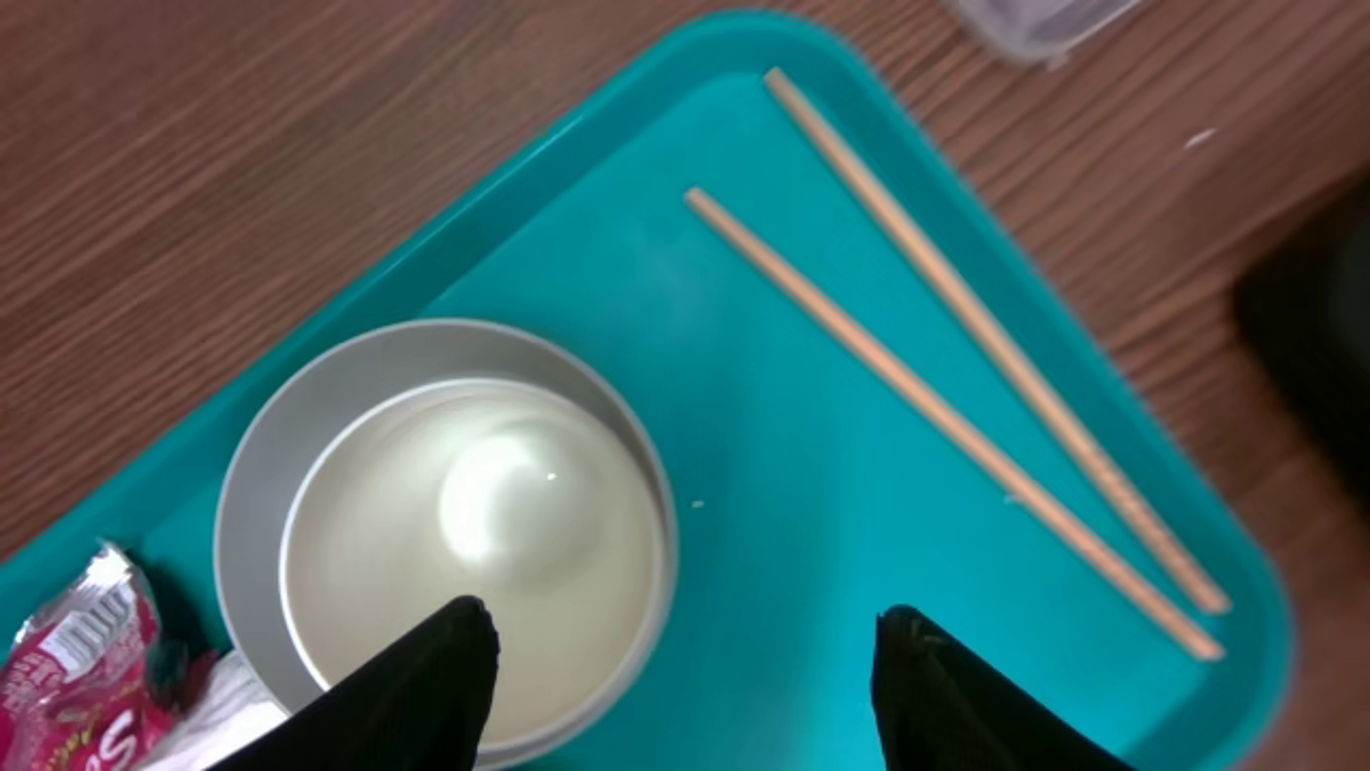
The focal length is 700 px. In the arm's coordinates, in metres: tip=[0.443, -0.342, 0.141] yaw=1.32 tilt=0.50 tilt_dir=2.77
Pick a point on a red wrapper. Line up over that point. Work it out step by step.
Red wrapper: pixel (93, 675)
Where the gripper would land: (659, 524)
Offset right in the image: about -0.165 m
Offset up in the image: about -0.048 m
Image right, in the arm's axes = (cos(yaw), sin(yaw)) = (cos(1.32), sin(1.32)) = (0.248, 0.969)
Image up, in the arm's axes = (-sin(yaw), cos(yaw)) = (-0.969, 0.248)
Move = offset right * image right + offset up * image up = -0.165 * (0.248, 0.969) + (-0.048) * (-0.969, 0.248) = (0.006, -0.172) m
New position = tip + move = (0.443, -0.342) + (0.006, -0.172) = (0.449, -0.514) m
Length of the move = sqrt(0.006^2 + (-0.172)^2) = 0.172 m
Lined up already (within 0.02 m)? 0.172 >= 0.02, so no
